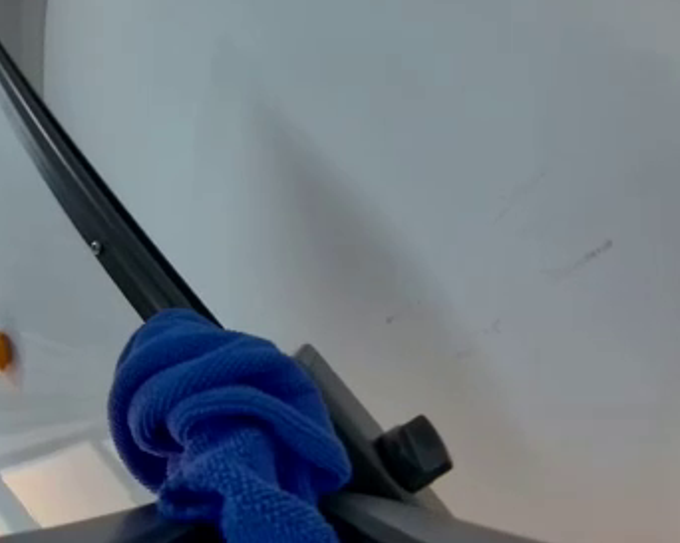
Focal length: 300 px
I'm trying to tell which is farther from the camera, the point at (287,345) or the point at (452,317).
A. the point at (287,345)
B. the point at (452,317)
A.
So how far away from us is the point at (333,110) in this picture?
A. 20.5cm
B. 40.7cm
B.
Of the two, the point at (229,124) and the point at (185,176), which one is farther back?
A. the point at (185,176)
B. the point at (229,124)
A.
What's the camera depth reading for the point at (486,462)?
A. 45.3cm
B. 22.4cm
A.
